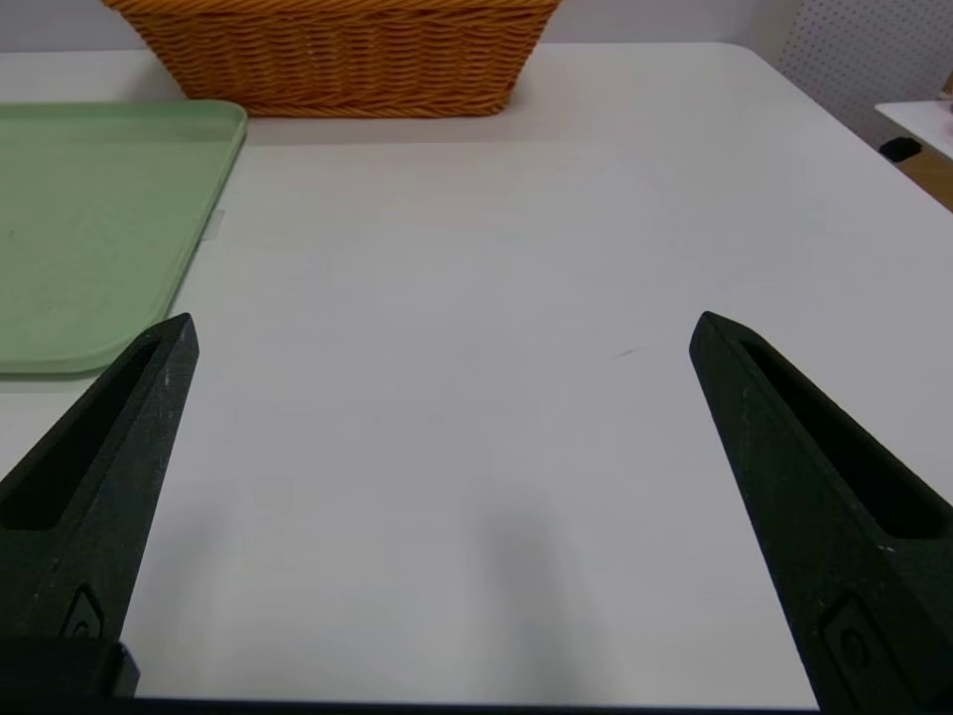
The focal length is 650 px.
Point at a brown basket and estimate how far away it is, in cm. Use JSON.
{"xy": [304, 58], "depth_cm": 42.0}
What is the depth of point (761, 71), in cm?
53.2
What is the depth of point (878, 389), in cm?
24.5
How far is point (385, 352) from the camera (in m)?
0.27
